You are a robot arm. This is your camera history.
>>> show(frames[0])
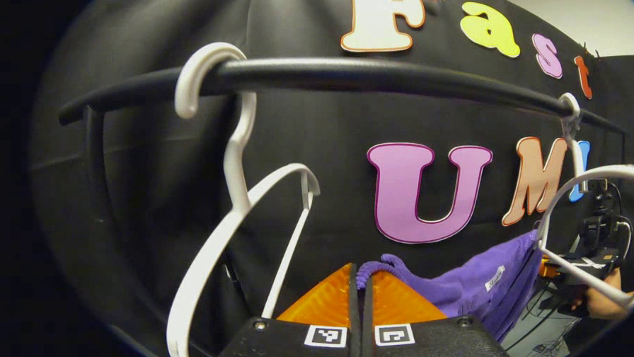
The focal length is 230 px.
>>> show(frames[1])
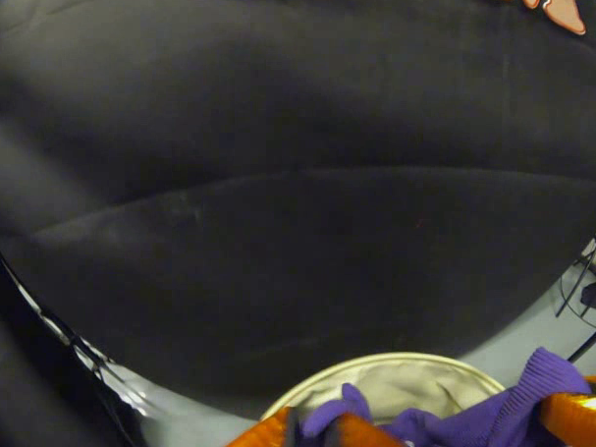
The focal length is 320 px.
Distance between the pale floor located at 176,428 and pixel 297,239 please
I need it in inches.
25.7 inches

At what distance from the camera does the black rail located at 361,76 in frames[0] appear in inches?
3.3 inches

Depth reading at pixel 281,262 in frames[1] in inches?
16.4 inches

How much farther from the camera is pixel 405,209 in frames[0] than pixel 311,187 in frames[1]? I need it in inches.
3.8 inches

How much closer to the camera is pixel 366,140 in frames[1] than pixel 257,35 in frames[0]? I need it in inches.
2.3 inches

